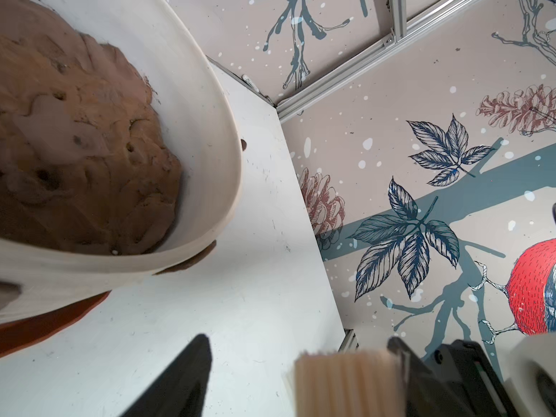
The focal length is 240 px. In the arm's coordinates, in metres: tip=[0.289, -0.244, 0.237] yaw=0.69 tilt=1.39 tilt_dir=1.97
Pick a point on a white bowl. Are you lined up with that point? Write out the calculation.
White bowl: at (140, 25)
Going straight down, the gripper lands at: (45, 396)
Gap right in the image ≈ -0.116 m, after correcting for the viewing angle (in raw pixels, the point is right of the landing spot)
Gap up in the image ≈ 0.198 m
Image right, in the arm's axes = (cos(yaw), sin(yaw)) = (cos(0.69), sin(0.69)) = (0.771, 0.637)
Image up, in the arm's axes = (-sin(yaw), cos(yaw)) = (-0.637, 0.771)
Move = gap right × image right + gap up × image up = -0.116 × (0.771, 0.637) + 0.198 × (-0.637, 0.771) = (-0.216, 0.079) m
Target = tip + move = (0.289, -0.244) + (-0.216, 0.079) = (0.073, -0.165) m
Distance to move = √((-0.216)² + 0.079²) = 0.230 m
Lined up (within 0.02 m)? 0.230 ≥ 0.02, so no
